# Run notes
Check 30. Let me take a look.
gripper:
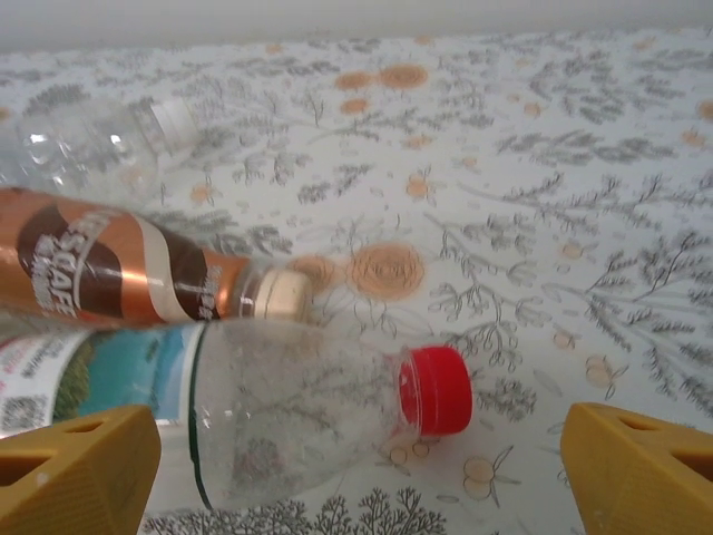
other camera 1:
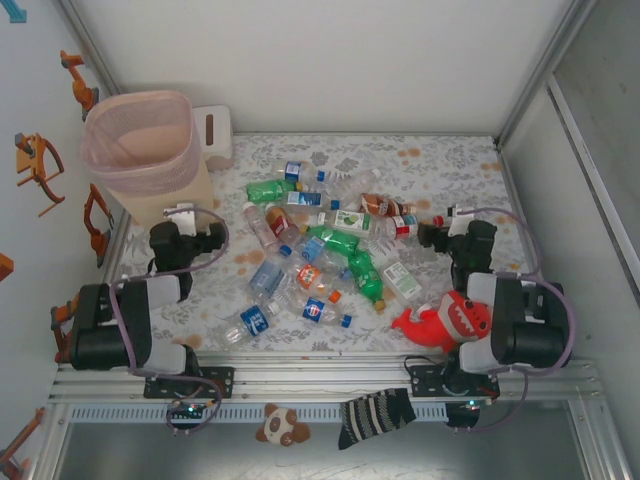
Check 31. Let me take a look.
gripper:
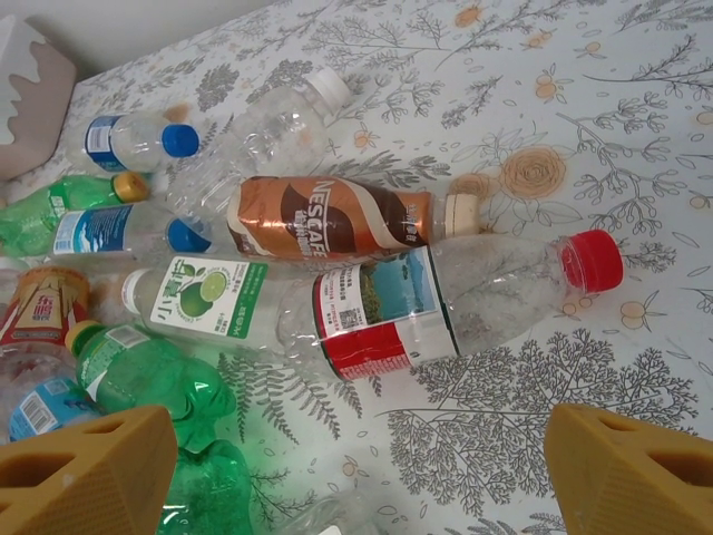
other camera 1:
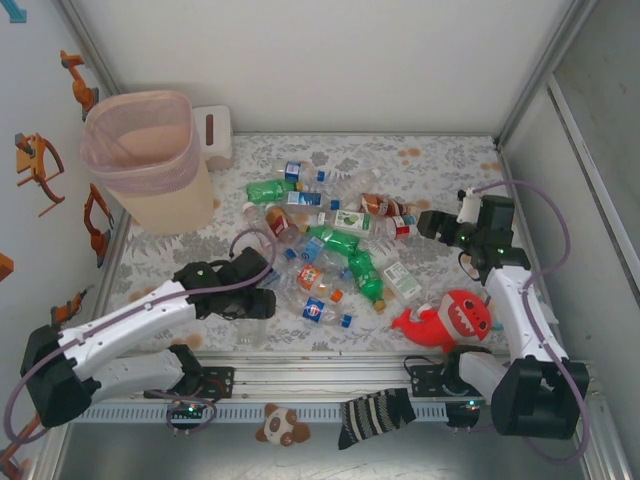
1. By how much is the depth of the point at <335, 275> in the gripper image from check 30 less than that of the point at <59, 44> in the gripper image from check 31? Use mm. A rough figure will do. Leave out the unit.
388
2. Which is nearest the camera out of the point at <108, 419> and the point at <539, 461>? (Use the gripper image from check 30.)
point at <108, 419>
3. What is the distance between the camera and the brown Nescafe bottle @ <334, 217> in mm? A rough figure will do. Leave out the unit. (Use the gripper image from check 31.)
270
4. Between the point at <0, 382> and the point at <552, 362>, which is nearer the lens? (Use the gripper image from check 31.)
point at <552, 362>
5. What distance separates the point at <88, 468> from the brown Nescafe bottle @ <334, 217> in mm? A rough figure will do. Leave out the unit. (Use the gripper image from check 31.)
214
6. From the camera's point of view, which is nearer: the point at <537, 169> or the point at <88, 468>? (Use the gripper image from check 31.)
point at <88, 468>
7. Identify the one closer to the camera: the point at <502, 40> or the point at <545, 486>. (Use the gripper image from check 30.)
point at <545, 486>
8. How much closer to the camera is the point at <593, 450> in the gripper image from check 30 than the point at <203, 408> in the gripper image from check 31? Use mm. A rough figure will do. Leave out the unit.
197
